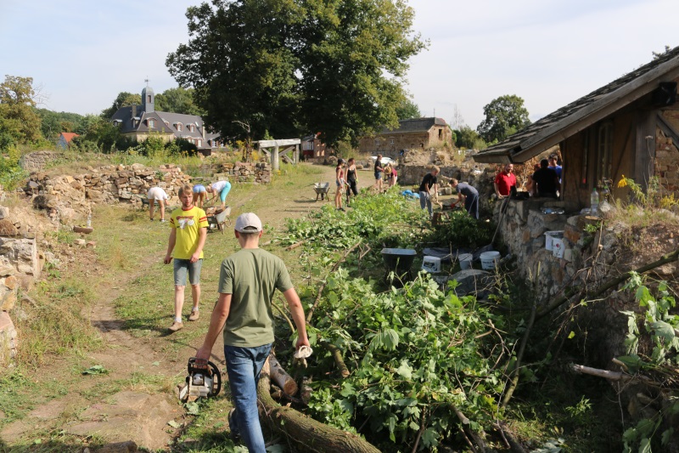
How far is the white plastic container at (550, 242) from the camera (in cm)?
687.5
